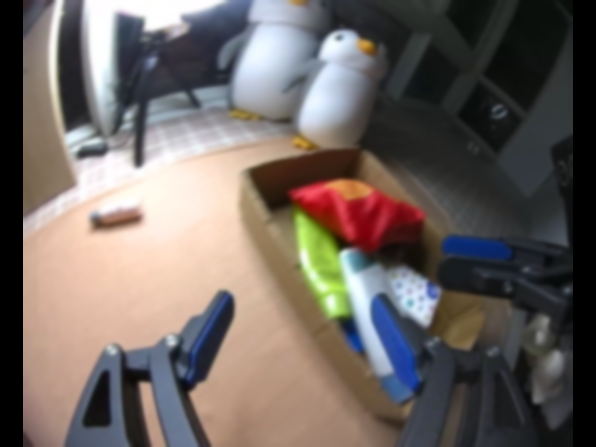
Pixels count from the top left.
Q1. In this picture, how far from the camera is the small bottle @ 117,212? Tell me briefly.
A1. About 19.4 centimetres.

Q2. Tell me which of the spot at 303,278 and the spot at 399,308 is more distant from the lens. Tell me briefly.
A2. That's the spot at 399,308.

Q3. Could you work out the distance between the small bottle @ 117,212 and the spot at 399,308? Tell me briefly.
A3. Roughly 30.9 centimetres in a straight line.

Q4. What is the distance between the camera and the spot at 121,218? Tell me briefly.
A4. The spot at 121,218 sits about 20.0 centimetres away.

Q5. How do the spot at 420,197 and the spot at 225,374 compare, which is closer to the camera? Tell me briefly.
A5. The nearer one is the spot at 225,374.

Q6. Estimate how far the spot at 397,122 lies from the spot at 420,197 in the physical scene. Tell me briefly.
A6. I'd say 34.3 centimetres.

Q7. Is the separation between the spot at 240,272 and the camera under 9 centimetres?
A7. no

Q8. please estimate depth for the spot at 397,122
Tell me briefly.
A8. I'd estimate 58.7 centimetres.

